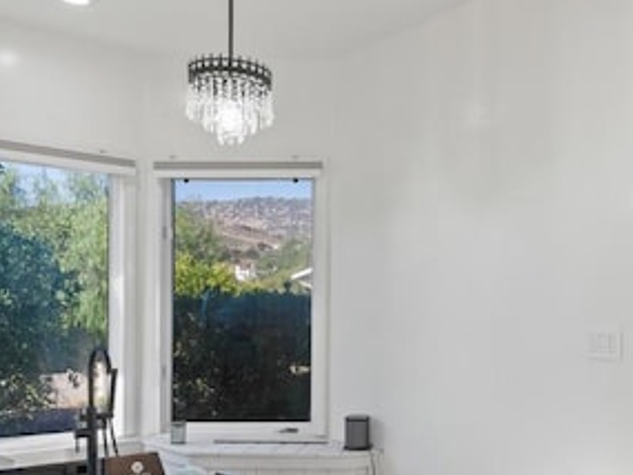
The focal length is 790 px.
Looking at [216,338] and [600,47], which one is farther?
[216,338]

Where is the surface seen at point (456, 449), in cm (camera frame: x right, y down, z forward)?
(68, 104, 374)

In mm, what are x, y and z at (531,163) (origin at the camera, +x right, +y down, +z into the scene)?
(960, -333, 3461)

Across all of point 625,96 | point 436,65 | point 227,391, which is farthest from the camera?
point 227,391

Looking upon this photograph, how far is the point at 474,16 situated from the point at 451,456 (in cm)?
214

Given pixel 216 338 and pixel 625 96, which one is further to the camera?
pixel 216 338

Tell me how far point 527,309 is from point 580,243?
1.35 feet

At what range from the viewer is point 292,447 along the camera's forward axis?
434 cm

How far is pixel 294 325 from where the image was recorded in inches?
188

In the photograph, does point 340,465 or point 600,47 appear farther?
point 340,465

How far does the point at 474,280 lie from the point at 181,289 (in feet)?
6.41

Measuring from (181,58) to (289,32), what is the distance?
0.82 meters

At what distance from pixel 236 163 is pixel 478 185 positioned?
5.40 feet

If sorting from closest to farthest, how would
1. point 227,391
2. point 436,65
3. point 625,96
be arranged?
1. point 625,96
2. point 436,65
3. point 227,391

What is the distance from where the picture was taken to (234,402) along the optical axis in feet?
15.7

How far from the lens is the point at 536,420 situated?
332 centimetres

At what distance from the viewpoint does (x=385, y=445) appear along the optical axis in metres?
4.20

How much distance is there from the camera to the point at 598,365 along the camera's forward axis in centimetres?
305

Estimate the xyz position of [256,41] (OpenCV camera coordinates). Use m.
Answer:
(-0.30, -1.06, 4.60)

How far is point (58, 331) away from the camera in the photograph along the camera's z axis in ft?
15.5

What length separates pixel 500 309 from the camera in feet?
11.7

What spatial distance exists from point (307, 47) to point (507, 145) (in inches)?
60.3

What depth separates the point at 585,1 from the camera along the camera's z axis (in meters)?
3.29
